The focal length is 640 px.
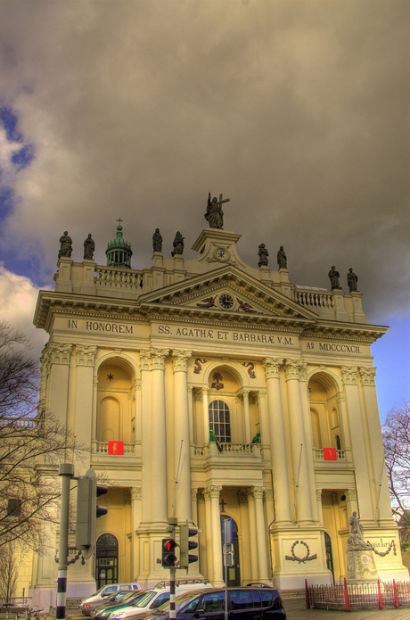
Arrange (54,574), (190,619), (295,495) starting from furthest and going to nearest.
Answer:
1. (295,495)
2. (54,574)
3. (190,619)

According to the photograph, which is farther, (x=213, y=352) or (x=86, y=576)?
(x=213, y=352)

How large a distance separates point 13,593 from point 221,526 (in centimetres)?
1128

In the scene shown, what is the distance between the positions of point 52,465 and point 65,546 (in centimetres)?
2324

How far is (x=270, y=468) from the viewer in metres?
37.4

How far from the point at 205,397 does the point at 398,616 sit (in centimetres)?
1825

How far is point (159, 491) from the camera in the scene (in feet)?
112

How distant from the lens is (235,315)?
3872 cm

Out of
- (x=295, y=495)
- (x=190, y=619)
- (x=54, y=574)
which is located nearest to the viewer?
(x=190, y=619)

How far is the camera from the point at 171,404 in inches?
1442

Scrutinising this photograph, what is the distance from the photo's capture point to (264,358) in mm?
39406

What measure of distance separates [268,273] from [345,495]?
14725 mm

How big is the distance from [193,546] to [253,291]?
2519cm

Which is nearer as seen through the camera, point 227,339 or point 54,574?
point 54,574

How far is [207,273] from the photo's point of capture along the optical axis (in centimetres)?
3834

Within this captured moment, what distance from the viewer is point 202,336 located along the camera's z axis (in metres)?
38.3

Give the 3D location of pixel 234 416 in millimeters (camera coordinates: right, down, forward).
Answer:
(1844, 6551, 39688)

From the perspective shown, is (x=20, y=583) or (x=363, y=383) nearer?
(x=20, y=583)

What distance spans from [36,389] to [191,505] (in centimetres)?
1333

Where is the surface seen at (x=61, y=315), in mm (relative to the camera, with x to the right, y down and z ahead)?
(-8002, 297, 35719)

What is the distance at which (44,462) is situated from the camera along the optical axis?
107 ft

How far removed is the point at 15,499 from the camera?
82.7 feet

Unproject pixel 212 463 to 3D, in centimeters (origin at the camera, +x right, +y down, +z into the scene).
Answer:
(41, 833, 3491)
